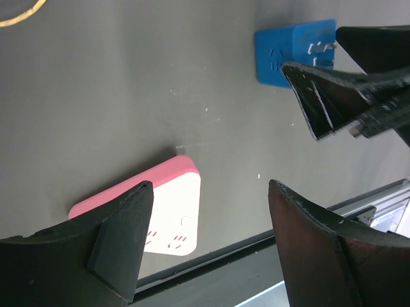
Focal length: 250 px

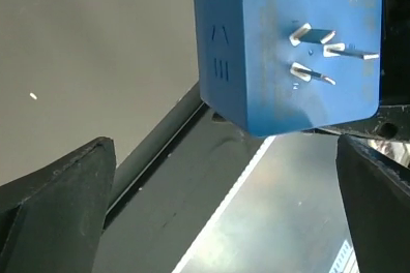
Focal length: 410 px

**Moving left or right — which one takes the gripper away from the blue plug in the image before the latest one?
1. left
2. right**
1

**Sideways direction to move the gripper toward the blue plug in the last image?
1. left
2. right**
2

